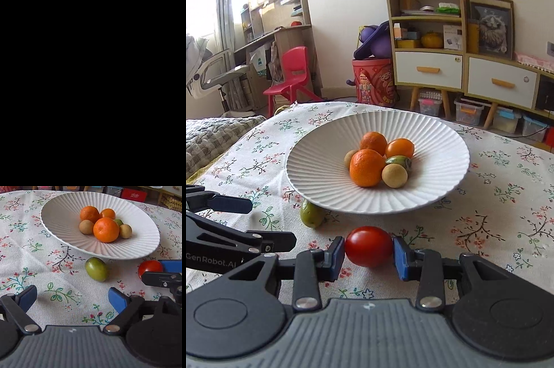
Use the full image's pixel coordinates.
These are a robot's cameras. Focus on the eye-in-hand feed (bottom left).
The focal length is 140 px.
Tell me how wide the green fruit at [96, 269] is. 3.4 cm.
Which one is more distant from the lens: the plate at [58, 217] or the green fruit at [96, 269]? The plate.
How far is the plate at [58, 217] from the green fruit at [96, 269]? 12.0 cm.
